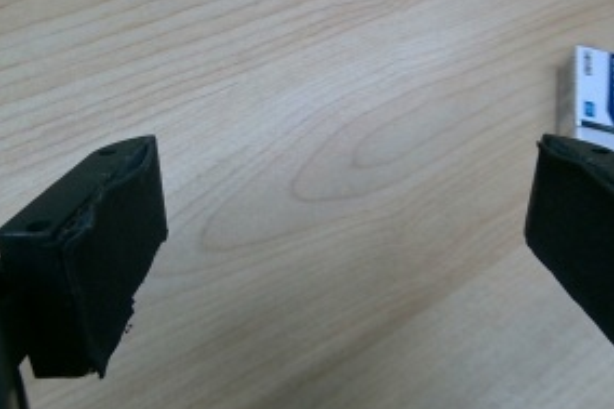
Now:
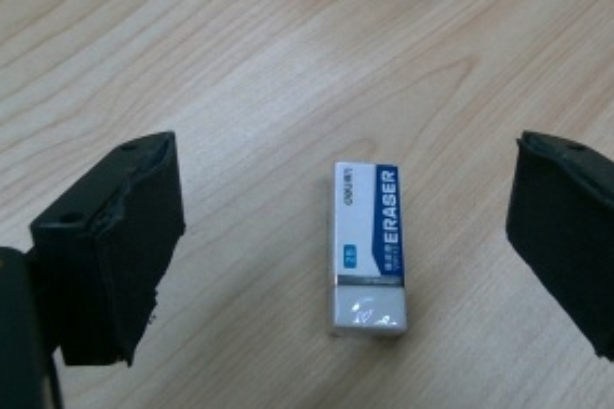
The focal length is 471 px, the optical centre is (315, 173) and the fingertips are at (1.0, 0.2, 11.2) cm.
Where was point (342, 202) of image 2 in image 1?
[584, 73]
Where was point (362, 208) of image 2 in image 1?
[600, 80]
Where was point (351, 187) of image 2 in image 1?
[590, 64]
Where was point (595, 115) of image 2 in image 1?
out of view
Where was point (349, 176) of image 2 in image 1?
[588, 57]
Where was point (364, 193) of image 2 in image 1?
[601, 70]
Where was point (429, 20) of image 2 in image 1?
out of view
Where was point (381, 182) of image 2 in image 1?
out of view
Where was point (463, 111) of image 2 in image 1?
out of view
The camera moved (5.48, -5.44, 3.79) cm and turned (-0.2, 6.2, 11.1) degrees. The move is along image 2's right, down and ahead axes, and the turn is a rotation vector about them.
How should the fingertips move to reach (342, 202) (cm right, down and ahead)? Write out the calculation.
In image 1: (584, 73)
Lens distortion: small
Without the rotation = (584, 73) rotated by (0.2, -6.2, -11.1) degrees = (498, 34)
Disparity in y = 34 - 202 = -168 px
Pixels from centre = 34 - 173 = -139 px
Depth = (focal length * move down - pixels from centre * move ahead) / disparity = (471 * (-5.44) - (-139) * 3.79) / (-168) = (-2562.24 - (-526.81)) / (-168) = -2035.43 / (-168) = 12.1 cm
Right of the camera = (x - centre x) * depth / focal length = (342 - 315) * 12.1 / 471 = 0.7 cm
Down from the camera = (y - centre y) * depth / focal length = (202 - 173) * 12.1 / 471 = 0.7 cm
From the fingertips = (right, down, depth) - fingertips = (0.7, 0.7, 12.1) - (1.0, 0.2, 11.2) = (-0.3, 0.5, 0.9) cm
If I closed now, would that point be between the fingertips? maybe
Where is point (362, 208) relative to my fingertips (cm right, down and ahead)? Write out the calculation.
In image 1: (600, 80)
Lens distortion: small
Without the rotation = (600, 80) rotated by (0.2, -6.2, -11.1) degrees = (513, 38)
Disparity in y = 38 - 208 = -170 px
Pixels from centre = 38 - 173 = -135 px
Depth = (focal length * move down - pixels from centre * move ahead) / disparity = (471 * (-5.44) - (-135) * 3.79) / (-170) = (-2562.24 - (-511.65)) / (-170) = -2050.59 / (-170) = 12.1 cm
Right of the camera = (x - centre x) * depth / focal length = (362 - 315) * 12.1 / 471 = 1.2 cm
Down from the camera = (y - centre y) * depth / focal length = (208 - 173) * 12.1 / 471 = 0.9 cm
From the fingertips = (right, down, depth) - fingertips = (1.2, 0.9, 12.1) - (1.0, 0.2, 11.2) = (0.2, 0.7, 0.9) cm
If I closed now, would that point be between the fingertips? maybe
